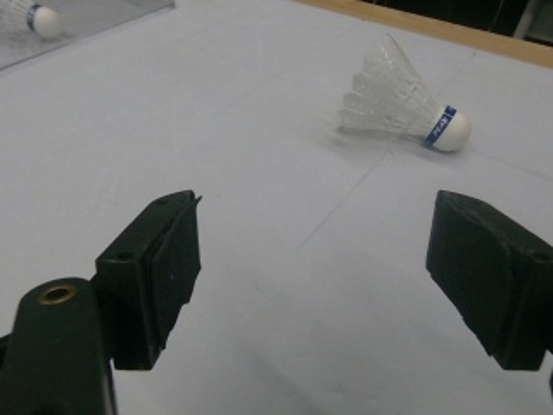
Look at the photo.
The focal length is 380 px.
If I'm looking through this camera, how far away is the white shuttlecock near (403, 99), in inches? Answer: Roughly 8.9 inches.
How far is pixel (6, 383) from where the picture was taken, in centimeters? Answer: It's about 5.0 centimeters away.
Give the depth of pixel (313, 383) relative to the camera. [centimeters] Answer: Close to 14.8 centimeters.
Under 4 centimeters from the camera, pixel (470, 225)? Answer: no
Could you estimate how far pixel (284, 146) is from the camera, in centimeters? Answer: Pixel (284, 146) sits about 25.0 centimeters away.
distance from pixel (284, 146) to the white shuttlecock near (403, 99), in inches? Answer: Around 3.1 inches.
